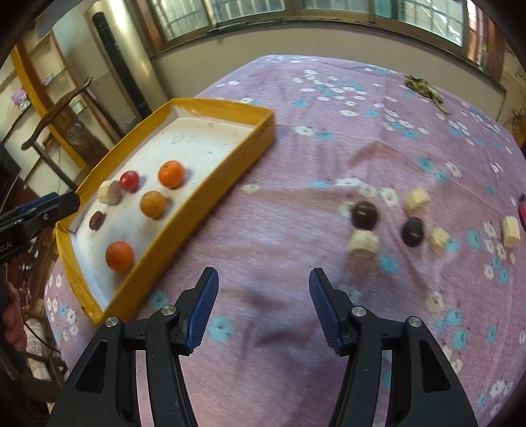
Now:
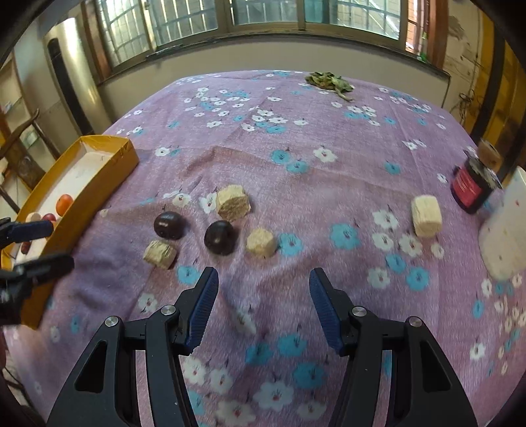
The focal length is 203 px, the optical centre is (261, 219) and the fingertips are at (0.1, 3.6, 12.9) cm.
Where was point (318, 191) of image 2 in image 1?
[456, 201]
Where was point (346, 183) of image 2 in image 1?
[469, 197]
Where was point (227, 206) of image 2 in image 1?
[418, 206]
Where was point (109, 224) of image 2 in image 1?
[262, 204]
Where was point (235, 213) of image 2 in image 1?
[418, 212]
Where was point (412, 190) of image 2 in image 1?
[500, 209]
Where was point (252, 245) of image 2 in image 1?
[438, 241]
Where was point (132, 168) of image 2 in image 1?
[271, 142]
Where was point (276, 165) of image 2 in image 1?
[426, 171]
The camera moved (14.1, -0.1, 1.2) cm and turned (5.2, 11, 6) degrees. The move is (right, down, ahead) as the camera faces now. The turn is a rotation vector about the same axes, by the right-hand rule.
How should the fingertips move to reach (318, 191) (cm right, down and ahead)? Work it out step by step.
Same point in image 1: (456, 201)
Lens distortion: too large to triangulate
Depth: about 18.5 cm
Right of the camera: about 5.4 cm
Down from the camera: about -2.6 cm
From the fingertips = (right, down, depth) - fingertips = (5.4, -2.6, 18.5) - (0.1, 3.6, 12.9) = (5.3, -6.2, 5.6) cm
If I closed now, would that point be between the fingertips? no
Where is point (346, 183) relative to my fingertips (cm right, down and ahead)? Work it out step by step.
Same point in image 1: (469, 197)
Lens distortion: too large to triangulate
Depth: about 18.9 cm
Right of the camera: about 8.6 cm
Down from the camera: about -3.6 cm
From the fingertips = (right, down, depth) - fingertips = (8.6, -3.6, 18.9) - (0.1, 3.6, 12.9) = (8.5, -7.2, 6.0) cm
If I closed now, would that point be between the fingertips? no
